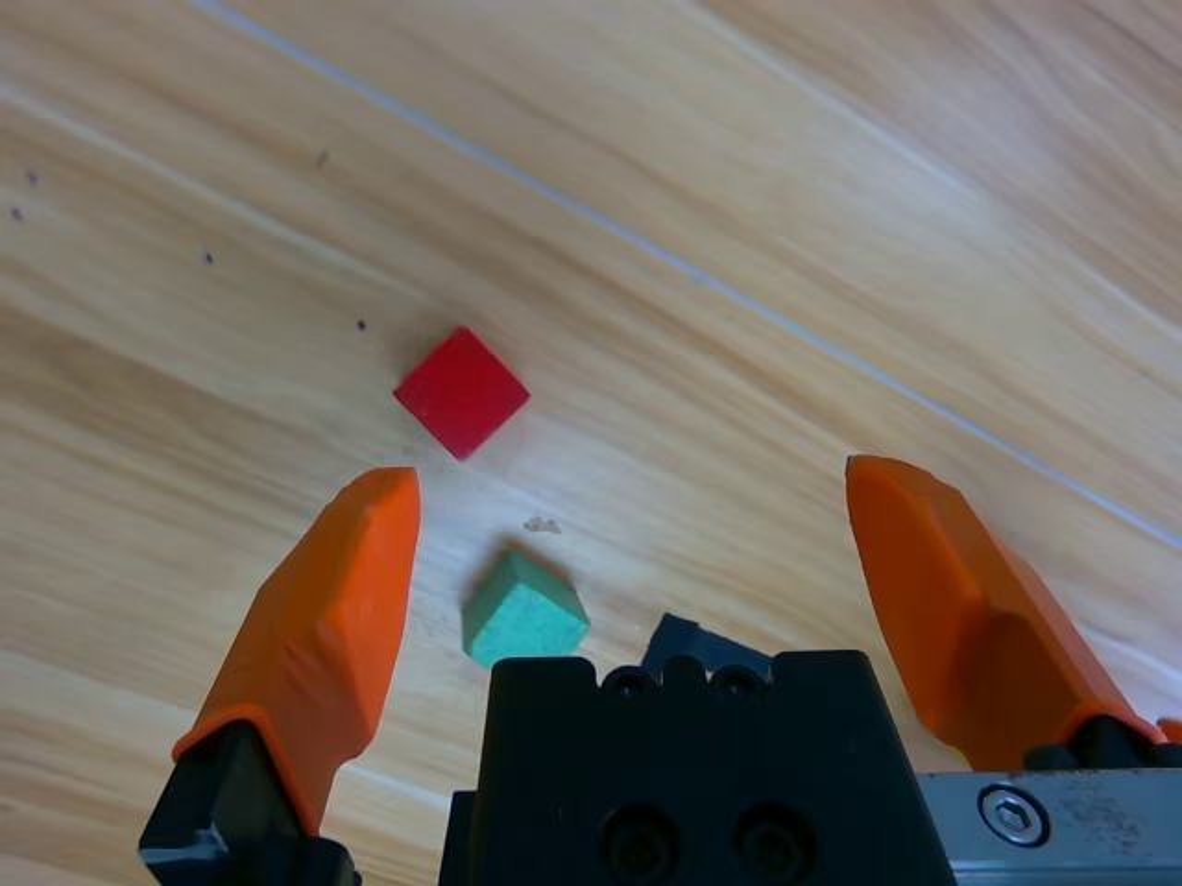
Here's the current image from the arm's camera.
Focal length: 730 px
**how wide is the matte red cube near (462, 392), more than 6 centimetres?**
No

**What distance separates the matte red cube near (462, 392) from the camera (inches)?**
11.4 inches

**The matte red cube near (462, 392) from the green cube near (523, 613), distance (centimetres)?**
9.8 centimetres

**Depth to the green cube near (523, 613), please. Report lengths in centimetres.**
30.9 centimetres

